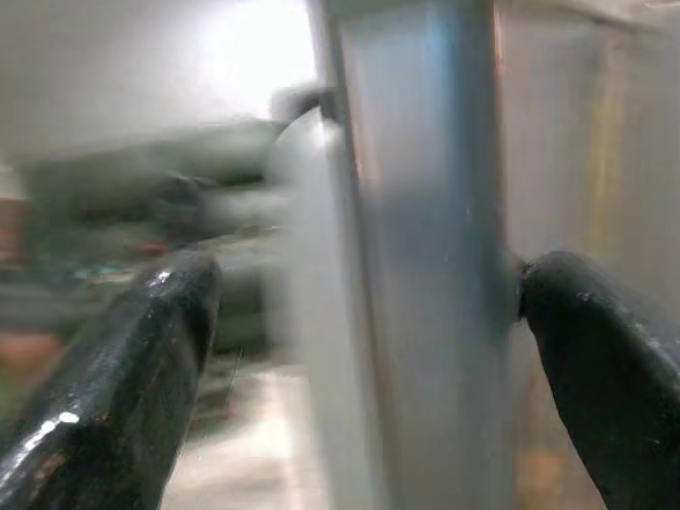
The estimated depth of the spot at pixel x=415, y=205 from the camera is 89 millimetres.
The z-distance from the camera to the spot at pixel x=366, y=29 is 85 millimetres.
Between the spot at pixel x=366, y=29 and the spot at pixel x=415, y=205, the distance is 34 millimetres.
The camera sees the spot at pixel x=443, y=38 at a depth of 77 millimetres.
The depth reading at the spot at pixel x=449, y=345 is 94 millimetres.
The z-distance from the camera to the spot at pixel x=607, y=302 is 72 millimetres.
